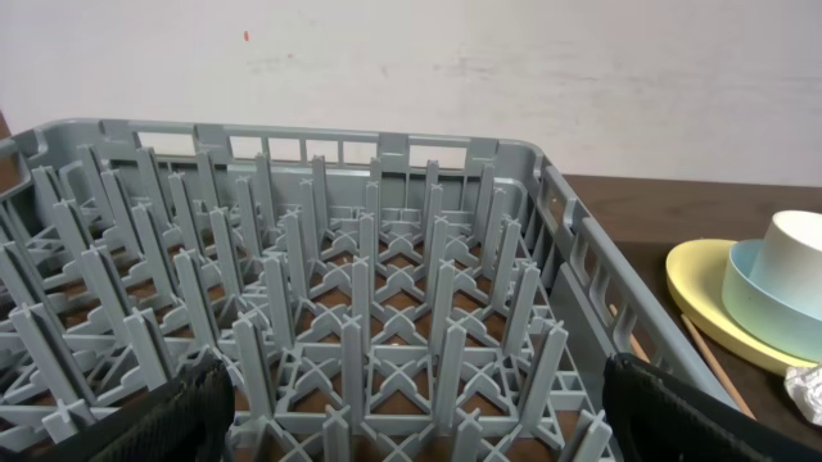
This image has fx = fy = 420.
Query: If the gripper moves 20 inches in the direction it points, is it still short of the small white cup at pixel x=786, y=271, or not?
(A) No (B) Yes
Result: A
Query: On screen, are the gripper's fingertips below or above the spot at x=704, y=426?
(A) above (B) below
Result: A
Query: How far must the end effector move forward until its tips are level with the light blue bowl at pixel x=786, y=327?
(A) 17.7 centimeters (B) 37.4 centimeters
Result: A
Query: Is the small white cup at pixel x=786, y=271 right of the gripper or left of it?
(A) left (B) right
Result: B
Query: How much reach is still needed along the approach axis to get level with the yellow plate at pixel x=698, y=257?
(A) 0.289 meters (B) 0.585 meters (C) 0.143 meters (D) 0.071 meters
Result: A
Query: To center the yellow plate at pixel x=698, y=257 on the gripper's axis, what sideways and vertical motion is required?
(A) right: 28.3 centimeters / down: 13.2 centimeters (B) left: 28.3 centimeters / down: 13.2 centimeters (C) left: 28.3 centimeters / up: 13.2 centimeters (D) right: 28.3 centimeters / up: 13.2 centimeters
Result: A
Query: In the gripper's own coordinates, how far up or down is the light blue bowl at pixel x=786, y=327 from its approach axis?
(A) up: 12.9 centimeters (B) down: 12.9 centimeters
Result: B
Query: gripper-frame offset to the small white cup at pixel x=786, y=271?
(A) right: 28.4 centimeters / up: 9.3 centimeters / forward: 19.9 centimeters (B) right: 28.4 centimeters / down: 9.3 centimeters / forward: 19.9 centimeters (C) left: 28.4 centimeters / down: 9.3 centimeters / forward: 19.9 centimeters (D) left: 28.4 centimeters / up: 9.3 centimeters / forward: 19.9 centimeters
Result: B
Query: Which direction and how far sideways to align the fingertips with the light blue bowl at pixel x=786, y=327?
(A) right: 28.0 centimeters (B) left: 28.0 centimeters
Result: A
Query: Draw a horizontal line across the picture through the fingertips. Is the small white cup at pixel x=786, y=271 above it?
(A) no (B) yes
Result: B
